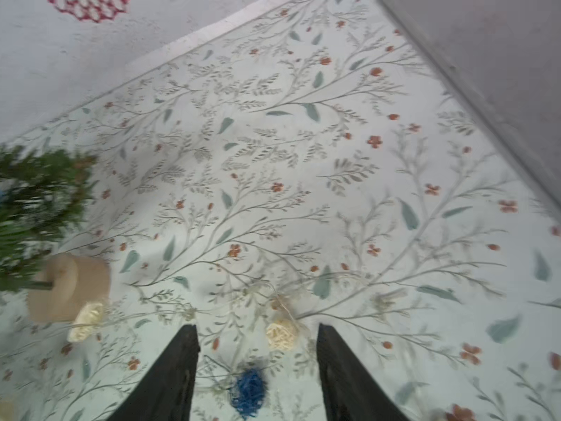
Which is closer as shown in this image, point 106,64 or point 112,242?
point 112,242

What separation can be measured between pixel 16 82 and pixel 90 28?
19.7cm

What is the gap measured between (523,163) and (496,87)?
9.5 cm

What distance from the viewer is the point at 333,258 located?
0.26m

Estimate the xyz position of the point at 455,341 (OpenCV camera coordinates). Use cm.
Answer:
(14.9, 10.5, 22.0)

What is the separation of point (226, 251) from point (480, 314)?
0.817 ft

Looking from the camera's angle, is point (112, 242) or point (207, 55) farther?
point (207, 55)

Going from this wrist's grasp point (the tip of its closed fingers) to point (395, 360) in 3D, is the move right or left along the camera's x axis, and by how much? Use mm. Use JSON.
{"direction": "right", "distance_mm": 110}

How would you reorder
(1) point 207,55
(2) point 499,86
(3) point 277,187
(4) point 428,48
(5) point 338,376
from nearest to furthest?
(5) point 338,376, (3) point 277,187, (2) point 499,86, (4) point 428,48, (1) point 207,55

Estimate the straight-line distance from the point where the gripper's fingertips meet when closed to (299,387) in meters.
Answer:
0.17

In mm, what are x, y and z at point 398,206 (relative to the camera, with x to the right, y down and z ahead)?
(125, -5, 267)

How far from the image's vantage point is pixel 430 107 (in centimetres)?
30.0

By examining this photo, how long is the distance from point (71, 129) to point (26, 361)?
0.38 m

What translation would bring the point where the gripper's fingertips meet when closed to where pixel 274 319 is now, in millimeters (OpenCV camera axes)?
(2, 57, 154)

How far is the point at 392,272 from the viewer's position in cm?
24.7

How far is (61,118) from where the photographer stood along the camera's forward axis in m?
0.45

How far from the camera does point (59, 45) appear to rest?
1.293 ft

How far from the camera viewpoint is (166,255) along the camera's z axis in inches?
11.67

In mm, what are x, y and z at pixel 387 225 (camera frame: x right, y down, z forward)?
(112, 14, 263)

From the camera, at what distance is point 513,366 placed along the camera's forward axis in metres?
0.21

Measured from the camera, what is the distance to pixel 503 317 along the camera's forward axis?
0.726 ft

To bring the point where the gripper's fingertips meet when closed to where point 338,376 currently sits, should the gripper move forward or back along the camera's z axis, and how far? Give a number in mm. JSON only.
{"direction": "back", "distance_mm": 18}

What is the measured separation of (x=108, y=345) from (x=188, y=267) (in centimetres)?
12.9

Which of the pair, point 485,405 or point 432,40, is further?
point 432,40

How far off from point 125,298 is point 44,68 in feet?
1.55

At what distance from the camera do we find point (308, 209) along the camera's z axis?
0.931 feet

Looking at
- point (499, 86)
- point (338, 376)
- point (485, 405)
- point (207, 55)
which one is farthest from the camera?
point (207, 55)
